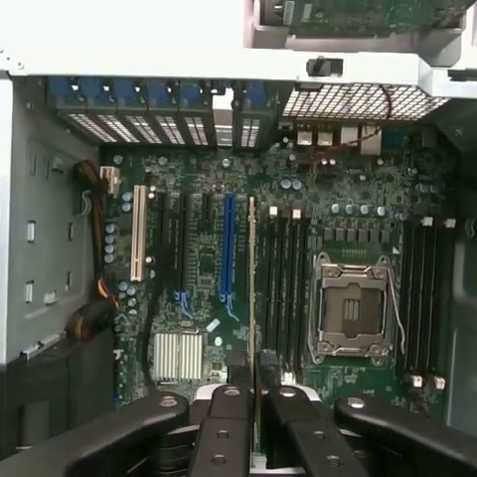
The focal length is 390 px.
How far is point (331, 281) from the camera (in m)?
0.356
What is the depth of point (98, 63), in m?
0.211
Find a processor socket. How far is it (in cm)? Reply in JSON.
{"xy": [350, 297], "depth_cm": 36.0}
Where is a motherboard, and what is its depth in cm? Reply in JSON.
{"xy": [295, 248], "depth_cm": 36.1}
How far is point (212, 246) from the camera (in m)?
0.365
